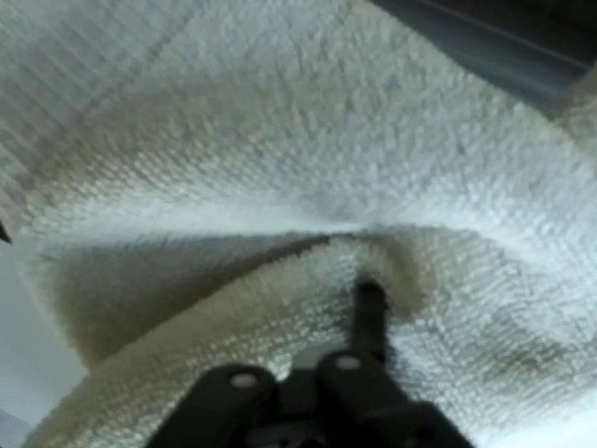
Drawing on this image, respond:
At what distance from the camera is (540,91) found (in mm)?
164

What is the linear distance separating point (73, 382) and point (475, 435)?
129 millimetres

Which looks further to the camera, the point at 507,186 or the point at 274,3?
the point at 274,3

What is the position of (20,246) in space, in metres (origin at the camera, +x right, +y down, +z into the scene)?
(-0.066, 0.006, 0.166)

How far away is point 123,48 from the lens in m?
0.159

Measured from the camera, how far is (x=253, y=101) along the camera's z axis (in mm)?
147

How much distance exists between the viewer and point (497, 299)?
5.40 inches

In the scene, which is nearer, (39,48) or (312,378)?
(312,378)

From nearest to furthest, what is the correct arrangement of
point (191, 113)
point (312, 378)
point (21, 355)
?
point (312, 378), point (191, 113), point (21, 355)

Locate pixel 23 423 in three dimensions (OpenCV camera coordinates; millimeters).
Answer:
(-88, 65, 222)

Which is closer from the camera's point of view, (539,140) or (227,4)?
(539,140)

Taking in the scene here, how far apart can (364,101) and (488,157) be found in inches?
1.15

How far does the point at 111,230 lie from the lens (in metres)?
0.157

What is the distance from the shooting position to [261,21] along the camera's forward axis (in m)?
0.154

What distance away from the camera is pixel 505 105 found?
0.451 feet

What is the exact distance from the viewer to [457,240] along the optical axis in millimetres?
138

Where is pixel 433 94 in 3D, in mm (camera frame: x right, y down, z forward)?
(29, -28, 140)

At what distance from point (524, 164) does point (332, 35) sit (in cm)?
5.2

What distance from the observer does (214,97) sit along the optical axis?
0.150 metres

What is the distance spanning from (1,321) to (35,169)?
7.0 cm

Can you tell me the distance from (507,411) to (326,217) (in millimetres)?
59

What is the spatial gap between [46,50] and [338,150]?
0.244 feet

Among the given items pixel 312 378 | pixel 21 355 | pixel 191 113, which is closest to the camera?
pixel 312 378
